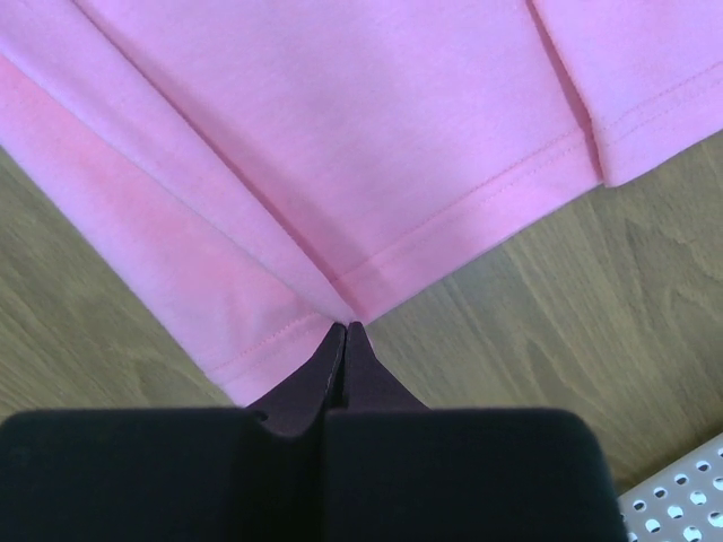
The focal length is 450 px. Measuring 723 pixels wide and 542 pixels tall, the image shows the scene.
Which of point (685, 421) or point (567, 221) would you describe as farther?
point (685, 421)

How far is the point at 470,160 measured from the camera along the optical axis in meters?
0.167

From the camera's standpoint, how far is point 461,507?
2.9cm

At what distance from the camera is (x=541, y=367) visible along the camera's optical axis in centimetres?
20.0

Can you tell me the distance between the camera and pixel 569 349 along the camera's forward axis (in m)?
0.198

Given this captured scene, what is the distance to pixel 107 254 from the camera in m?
0.167

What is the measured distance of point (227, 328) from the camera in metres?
0.178

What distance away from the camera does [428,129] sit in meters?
0.163

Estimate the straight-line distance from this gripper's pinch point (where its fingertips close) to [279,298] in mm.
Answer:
41

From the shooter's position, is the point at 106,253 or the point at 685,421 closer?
the point at 106,253

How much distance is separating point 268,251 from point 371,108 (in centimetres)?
6.4

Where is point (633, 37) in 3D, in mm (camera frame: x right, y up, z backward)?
(95, 83, -155)

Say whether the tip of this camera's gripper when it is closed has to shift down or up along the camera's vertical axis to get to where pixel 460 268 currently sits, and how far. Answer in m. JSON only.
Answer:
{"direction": "up", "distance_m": 0.022}

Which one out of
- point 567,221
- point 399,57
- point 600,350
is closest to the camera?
point 399,57

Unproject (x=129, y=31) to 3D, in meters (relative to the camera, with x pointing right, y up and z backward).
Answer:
(-0.078, 0.081, -0.146)

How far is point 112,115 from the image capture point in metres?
0.150

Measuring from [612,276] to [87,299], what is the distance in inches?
8.50

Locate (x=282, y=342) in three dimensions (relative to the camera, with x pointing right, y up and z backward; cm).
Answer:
(-3.3, -2.8, -18.2)

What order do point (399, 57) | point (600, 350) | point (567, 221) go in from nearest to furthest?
point (399, 57)
point (567, 221)
point (600, 350)

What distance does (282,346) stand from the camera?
18.2cm

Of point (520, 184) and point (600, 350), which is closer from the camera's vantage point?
point (520, 184)

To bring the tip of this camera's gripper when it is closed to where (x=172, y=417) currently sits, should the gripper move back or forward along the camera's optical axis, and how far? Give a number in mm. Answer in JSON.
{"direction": "back", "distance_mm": 115}

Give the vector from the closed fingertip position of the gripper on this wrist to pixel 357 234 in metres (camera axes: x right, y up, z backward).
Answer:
(0.003, 0.035, -0.024)

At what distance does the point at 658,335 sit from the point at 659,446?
0.063 metres

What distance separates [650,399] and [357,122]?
0.611 feet

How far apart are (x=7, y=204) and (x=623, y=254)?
0.790 feet

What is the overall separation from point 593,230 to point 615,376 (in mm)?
73
